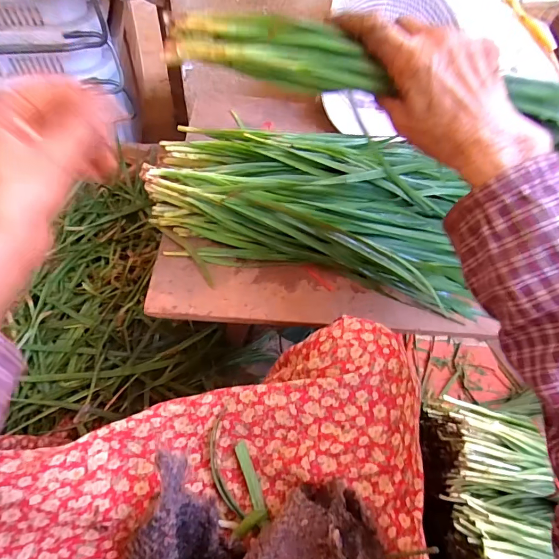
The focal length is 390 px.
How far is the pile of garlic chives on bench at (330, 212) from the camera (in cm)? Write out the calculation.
Opposite edges: (142, 177), (453, 249)
True size ≈ 39.7 cm
Apparent size = √((453 − 142)² + (249 − 177)²) = 319 px
Depth = focal length × true size / apparent size = 390 × 39.7 / 319 = 48.5 cm
